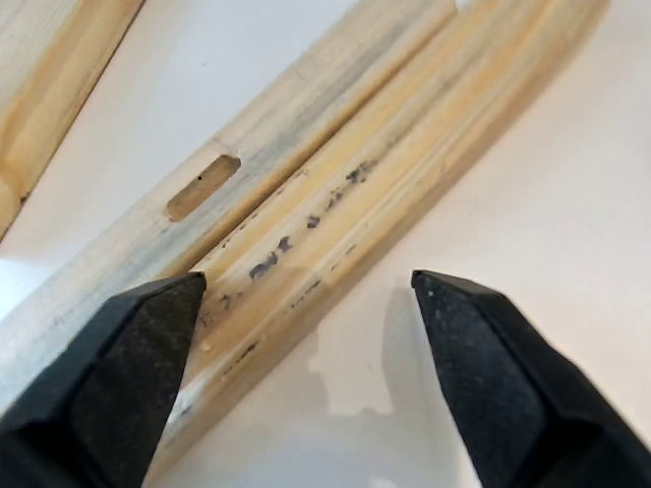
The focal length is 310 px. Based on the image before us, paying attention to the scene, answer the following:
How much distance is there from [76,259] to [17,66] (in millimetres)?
113

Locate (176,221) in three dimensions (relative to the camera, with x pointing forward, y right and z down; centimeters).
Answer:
(11.1, -5.0, -1.4)

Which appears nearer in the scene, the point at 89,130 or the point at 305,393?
the point at 305,393

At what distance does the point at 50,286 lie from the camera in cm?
11.1

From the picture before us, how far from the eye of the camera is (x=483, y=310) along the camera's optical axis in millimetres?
67

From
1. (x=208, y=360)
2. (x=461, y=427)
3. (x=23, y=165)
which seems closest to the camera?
(x=461, y=427)

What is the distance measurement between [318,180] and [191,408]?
0.272 feet

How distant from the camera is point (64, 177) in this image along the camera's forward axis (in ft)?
0.491

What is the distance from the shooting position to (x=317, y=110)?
0.116 meters

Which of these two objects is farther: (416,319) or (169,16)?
(169,16)

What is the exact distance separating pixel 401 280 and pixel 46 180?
0.574 ft

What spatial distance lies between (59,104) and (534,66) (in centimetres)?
21.2

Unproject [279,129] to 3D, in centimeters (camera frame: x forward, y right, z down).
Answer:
(11.6, -1.4, -4.9)

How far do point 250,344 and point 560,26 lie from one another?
0.163 meters

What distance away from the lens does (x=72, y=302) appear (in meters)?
0.107

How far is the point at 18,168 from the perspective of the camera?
14.3 cm

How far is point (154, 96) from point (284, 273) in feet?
0.403

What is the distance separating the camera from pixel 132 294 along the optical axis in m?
0.073

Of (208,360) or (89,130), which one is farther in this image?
(89,130)

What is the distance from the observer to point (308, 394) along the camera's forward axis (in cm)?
10.8

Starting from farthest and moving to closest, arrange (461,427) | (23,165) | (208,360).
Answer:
(23,165), (208,360), (461,427)

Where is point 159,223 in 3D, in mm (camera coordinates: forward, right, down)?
(112, -57, -14)

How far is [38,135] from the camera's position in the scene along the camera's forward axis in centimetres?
14.7
